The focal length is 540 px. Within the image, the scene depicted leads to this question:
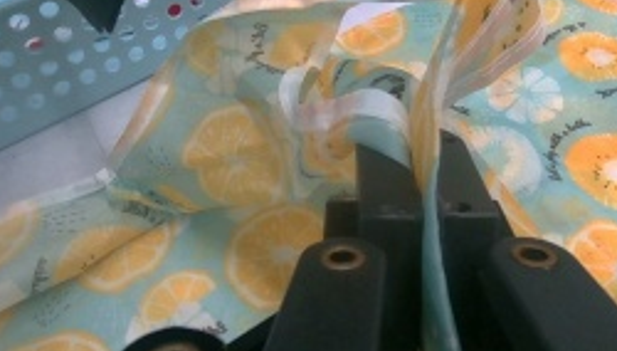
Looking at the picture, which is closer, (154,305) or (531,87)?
(154,305)

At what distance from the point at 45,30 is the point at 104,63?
39 millimetres

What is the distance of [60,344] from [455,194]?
21.1 centimetres

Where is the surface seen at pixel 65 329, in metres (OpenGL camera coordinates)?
(-0.103, -0.065, -0.243)

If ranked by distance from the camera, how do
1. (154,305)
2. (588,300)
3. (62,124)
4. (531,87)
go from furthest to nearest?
(62,124), (531,87), (154,305), (588,300)

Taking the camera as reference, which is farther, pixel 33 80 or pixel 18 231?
pixel 33 80

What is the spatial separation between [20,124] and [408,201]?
289 mm

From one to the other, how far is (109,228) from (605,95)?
26.3cm

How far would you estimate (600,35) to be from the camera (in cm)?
30.1

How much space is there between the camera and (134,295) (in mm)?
247

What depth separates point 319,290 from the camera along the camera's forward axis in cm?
6.6

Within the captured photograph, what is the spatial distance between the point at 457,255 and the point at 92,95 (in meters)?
0.292

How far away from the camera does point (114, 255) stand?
10.24 inches

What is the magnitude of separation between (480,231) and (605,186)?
0.674 ft

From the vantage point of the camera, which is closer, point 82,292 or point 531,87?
point 82,292

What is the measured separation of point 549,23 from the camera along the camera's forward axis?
0.315 m

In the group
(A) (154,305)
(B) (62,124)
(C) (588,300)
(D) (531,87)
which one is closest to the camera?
(C) (588,300)

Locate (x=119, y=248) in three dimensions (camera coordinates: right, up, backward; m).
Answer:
(-0.087, -0.034, -0.263)

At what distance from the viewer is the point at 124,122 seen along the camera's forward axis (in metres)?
0.319

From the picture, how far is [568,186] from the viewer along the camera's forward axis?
9.79 inches

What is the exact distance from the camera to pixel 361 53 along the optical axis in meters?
0.322

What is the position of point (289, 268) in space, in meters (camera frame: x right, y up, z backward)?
(-0.007, -0.041, -0.246)

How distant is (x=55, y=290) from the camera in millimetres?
255
